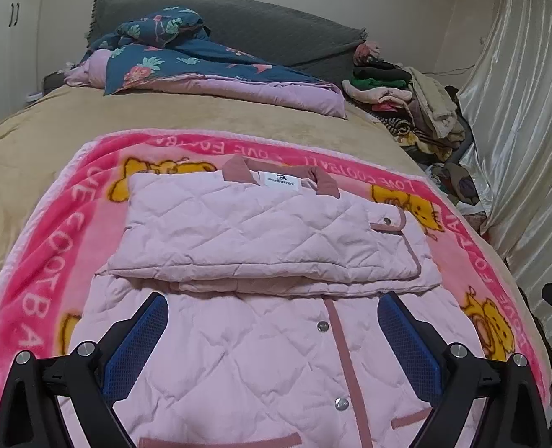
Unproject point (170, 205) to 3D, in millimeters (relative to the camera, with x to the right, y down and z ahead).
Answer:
(-140, -24, 321)

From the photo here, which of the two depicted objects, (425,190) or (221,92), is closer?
(425,190)

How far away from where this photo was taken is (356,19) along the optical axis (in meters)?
1.619

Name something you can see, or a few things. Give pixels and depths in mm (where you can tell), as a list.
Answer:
- pink quilted jacket (272,356): 243 mm
- pink blanket (20,294)

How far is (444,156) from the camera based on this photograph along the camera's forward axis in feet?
5.469

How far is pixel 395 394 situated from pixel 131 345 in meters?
0.286

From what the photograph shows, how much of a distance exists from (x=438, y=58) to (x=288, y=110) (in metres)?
2.068

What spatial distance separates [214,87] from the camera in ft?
3.378

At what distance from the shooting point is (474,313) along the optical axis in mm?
367

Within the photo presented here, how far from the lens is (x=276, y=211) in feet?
1.149

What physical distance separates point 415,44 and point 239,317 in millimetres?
2730

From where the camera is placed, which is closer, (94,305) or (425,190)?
(94,305)

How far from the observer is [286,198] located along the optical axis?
1.236ft

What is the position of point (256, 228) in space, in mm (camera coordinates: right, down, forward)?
(-24, 6, 319)

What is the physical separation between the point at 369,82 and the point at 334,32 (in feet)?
1.860

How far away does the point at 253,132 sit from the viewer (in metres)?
0.804

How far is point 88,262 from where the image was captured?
290 millimetres

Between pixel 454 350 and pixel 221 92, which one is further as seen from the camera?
pixel 221 92
